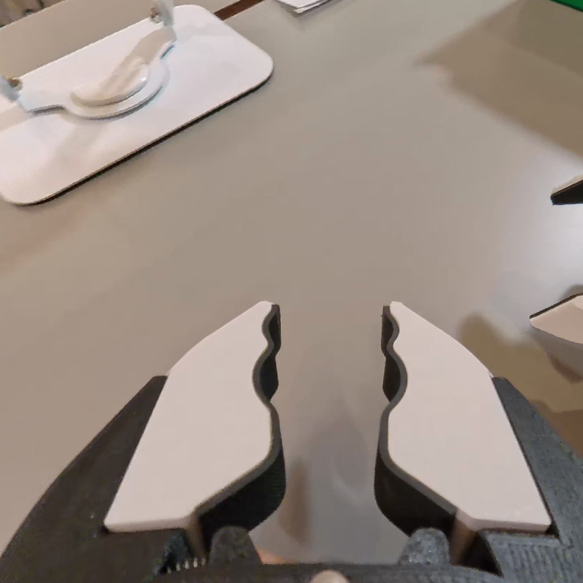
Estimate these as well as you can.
The segment joining the surface at column 7, row 146 and the surface at column 51, row 86 has a length of 70 millimeters.
The surface at column 534, row 81 is at a depth of 271 millimeters.
The depth of the surface at column 75, row 417 is 200 millimeters.
From the viewpoint, the surface at column 7, row 146 is farther than the surface at column 255, row 211 by approximately 83 millimeters.
The range from the camera to the surface at column 104, row 354 is 218 millimeters.
The estimated depth of the surface at column 408, row 171 from the camera is 248 millimeters.
The estimated depth of the surface at column 51, row 86 from the camera is 371 millimeters.
